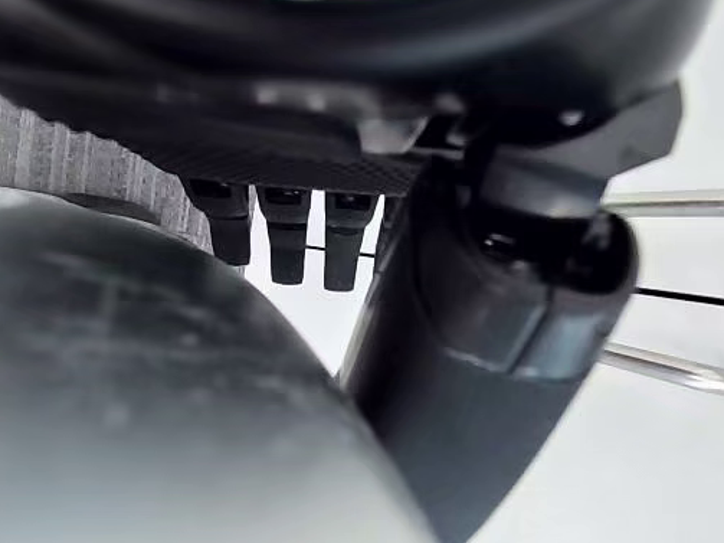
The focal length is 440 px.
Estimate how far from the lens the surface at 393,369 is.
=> 6.5 centimetres
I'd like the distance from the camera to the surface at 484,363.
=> 5.8 centimetres
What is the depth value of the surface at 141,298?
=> 7.6 centimetres
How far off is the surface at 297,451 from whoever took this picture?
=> 6.3 centimetres
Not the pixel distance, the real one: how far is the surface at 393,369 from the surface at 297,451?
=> 1.9 centimetres
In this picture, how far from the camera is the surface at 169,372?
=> 6.5 centimetres
